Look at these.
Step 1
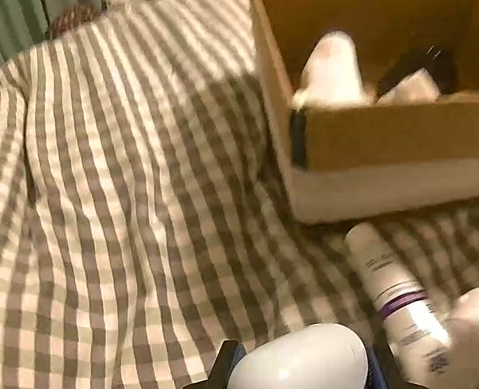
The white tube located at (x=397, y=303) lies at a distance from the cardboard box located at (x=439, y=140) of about 8.8 cm.
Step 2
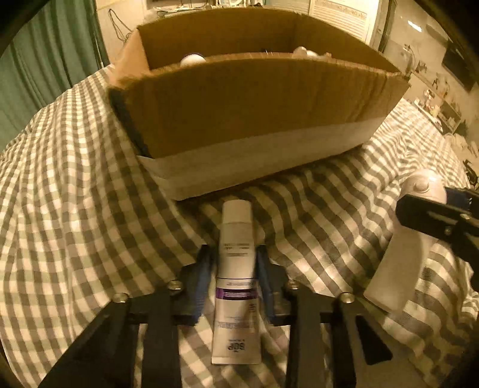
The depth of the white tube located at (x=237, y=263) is 10.8 cm.
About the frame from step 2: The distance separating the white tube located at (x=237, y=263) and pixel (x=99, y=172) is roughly 14.9 cm.
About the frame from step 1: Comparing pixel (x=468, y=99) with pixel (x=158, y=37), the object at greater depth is pixel (x=158, y=37).
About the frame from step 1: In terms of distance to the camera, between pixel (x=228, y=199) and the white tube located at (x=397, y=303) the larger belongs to pixel (x=228, y=199).
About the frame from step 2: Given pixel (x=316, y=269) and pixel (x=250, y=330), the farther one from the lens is pixel (x=316, y=269).
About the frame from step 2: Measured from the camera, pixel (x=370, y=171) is 14.5 cm away.
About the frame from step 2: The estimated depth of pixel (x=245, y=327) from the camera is 9.2 cm.
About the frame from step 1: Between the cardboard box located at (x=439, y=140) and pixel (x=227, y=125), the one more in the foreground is the cardboard box located at (x=439, y=140).
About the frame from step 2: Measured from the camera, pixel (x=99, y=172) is 14.0 cm away.
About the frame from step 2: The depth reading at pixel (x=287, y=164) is 12.8 cm.
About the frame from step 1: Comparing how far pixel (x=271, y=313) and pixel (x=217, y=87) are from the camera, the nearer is pixel (x=271, y=313).
